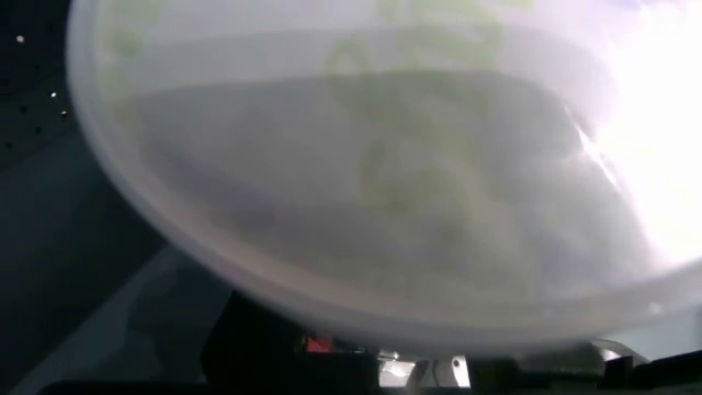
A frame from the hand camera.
As far as I can tell, pixel (90, 194) is 27.8 centimeters from the camera.
Along the camera's viewing axis, pixel (82, 157) is 29.5 centimeters out.
The real-world distance between pixel (82, 157) and pixel (90, 194) is approximately 4.0 centimeters.
